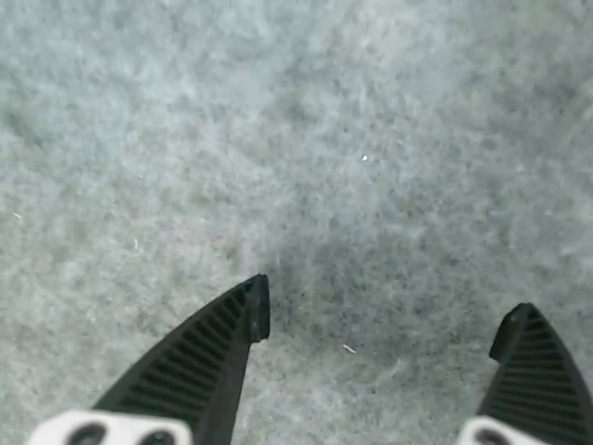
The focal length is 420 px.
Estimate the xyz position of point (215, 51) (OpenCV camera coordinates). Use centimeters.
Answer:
(-2.7, -5.2, 12.8)

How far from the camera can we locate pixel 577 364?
14.1 centimetres

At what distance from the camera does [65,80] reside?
128mm

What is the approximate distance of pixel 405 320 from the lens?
0.451 ft

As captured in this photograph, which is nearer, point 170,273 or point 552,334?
point 552,334

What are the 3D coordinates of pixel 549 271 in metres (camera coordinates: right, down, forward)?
(0.080, 0.016, 0.138)

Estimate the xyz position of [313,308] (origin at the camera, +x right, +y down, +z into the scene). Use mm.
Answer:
(3, 28, 136)

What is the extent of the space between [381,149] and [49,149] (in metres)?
0.103

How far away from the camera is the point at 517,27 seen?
13.0cm

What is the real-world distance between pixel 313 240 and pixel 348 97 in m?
0.046

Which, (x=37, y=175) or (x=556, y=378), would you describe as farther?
(x=37, y=175)

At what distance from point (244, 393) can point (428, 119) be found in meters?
0.107

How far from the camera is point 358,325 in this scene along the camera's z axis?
137mm

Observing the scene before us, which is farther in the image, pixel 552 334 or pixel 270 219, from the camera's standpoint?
pixel 270 219

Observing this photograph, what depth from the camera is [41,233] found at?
132 mm

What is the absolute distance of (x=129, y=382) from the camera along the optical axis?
83 mm

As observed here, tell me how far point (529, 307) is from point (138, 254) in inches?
4.52

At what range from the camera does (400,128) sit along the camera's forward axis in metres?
0.132

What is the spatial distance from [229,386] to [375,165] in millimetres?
78

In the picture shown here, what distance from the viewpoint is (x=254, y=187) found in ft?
0.434

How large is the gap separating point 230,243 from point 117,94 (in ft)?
0.188
